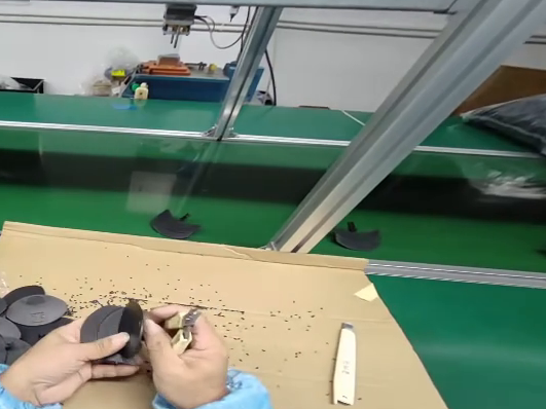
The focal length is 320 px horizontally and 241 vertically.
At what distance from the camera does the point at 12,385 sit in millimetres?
173

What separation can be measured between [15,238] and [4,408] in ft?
1.070

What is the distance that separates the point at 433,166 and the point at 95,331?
9.003ft

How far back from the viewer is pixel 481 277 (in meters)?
0.627

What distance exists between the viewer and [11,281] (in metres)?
0.326

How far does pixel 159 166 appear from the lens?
159.1 cm

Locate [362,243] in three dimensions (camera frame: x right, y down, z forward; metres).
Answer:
(0.141, 0.094, 0.702)

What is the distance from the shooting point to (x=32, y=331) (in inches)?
10.98

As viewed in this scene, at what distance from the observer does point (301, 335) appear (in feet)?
1.466

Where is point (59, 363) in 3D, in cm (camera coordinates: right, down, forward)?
(-15.3, 17.0, 20.4)

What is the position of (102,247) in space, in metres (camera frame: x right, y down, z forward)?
(-0.225, 0.071, 0.442)

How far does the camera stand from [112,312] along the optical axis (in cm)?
29.2

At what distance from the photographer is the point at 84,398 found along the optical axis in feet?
0.801

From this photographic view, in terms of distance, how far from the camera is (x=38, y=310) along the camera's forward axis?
29.9 cm
